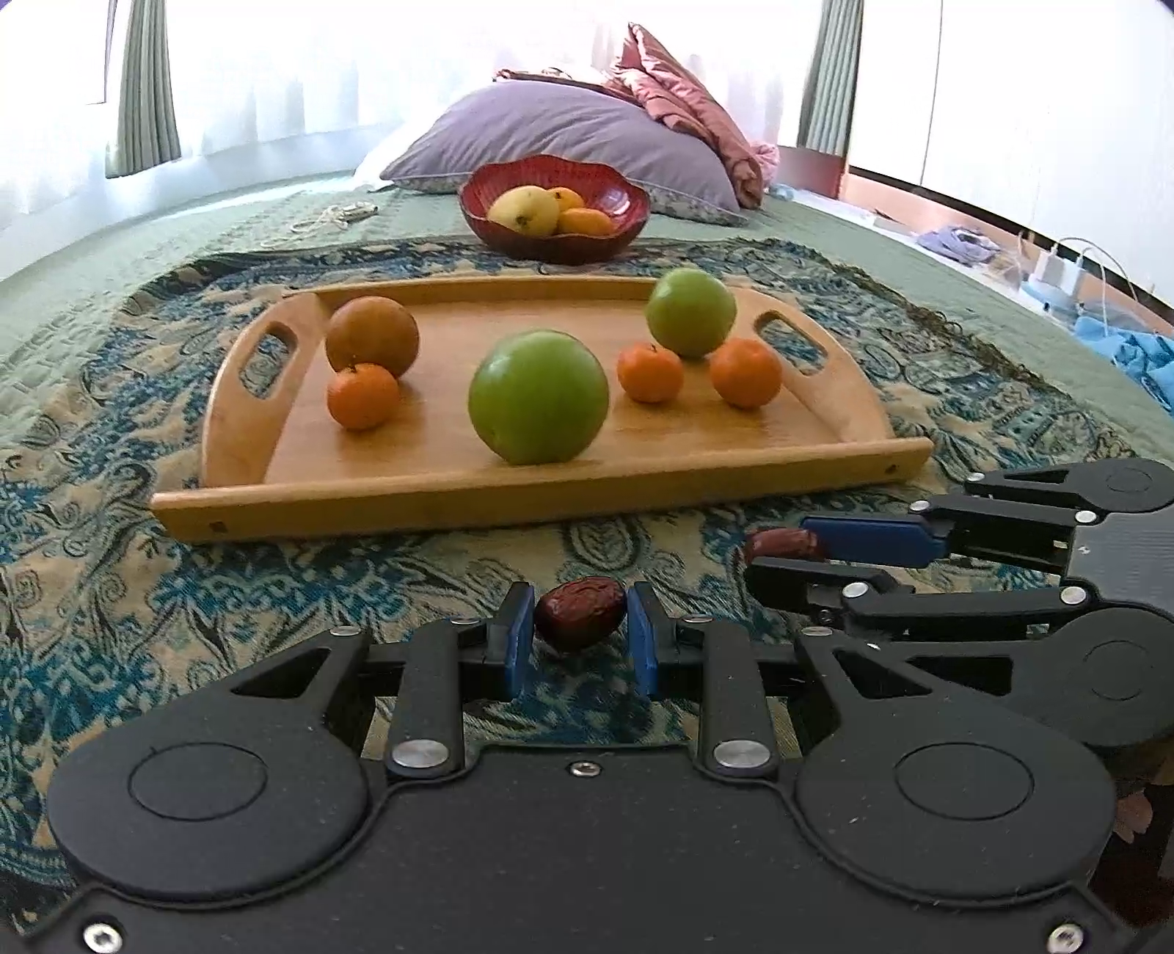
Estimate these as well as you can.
Input: If you numbered the yellow fruit at (x=527, y=210) and the large orange at (x=743, y=369) from left to right, which would get number 1: the yellow fruit at (x=527, y=210) or the large orange at (x=743, y=369)?
Output: The yellow fruit
Input: Between the claim that the yellow fruit at (x=527, y=210) is further left than the large orange at (x=743, y=369) and the claim that the large orange at (x=743, y=369) is further left than the yellow fruit at (x=527, y=210), which is mistaken, the first claim or the second claim?
Output: The second claim
